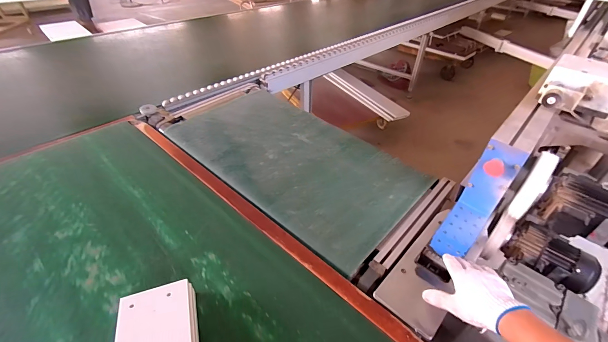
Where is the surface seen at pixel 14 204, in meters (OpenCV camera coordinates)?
(-0.787, 0.092, 0.808)

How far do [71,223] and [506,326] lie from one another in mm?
974

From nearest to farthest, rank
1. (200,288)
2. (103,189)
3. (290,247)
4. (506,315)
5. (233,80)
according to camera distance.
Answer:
(506,315), (200,288), (290,247), (103,189), (233,80)

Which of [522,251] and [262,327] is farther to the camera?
[522,251]

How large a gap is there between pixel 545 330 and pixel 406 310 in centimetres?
25.6

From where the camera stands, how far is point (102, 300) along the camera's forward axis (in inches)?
24.10

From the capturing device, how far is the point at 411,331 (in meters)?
0.566

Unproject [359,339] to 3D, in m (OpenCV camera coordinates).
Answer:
(0.106, 0.326, 0.556)

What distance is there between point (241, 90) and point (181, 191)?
0.657 m

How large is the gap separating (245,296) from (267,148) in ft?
1.697

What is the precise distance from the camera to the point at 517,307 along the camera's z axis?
444mm

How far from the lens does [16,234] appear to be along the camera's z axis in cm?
74.1

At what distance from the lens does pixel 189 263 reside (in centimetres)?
68.2

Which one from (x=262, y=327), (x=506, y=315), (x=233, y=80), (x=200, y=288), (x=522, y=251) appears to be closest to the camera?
(x=506, y=315)

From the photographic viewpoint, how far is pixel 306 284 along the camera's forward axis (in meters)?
0.641

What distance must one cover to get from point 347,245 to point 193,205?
1.440 ft

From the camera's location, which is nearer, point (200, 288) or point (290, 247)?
point (200, 288)

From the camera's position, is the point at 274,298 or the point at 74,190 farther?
the point at 74,190

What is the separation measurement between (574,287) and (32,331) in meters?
1.228

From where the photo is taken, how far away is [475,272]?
0.536 metres

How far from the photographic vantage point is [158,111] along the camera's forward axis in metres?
1.250

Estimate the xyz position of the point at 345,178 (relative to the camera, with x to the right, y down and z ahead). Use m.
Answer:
(0.130, 0.023, 0.907)

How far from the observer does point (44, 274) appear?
2.134ft
